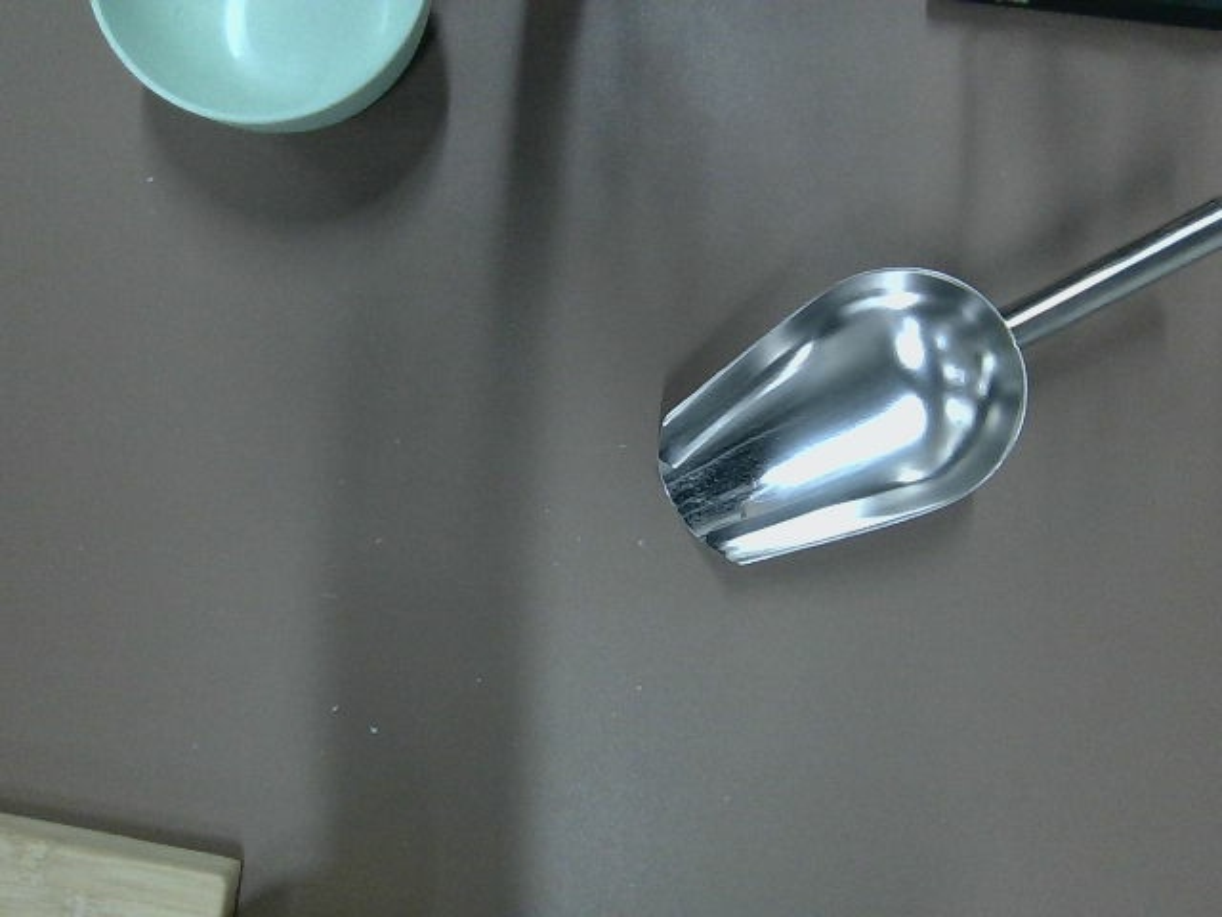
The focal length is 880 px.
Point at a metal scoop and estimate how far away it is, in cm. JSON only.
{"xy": [875, 405], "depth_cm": 35.7}
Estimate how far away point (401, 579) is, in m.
0.38
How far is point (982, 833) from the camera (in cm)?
37.7
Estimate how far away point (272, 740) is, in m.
0.38
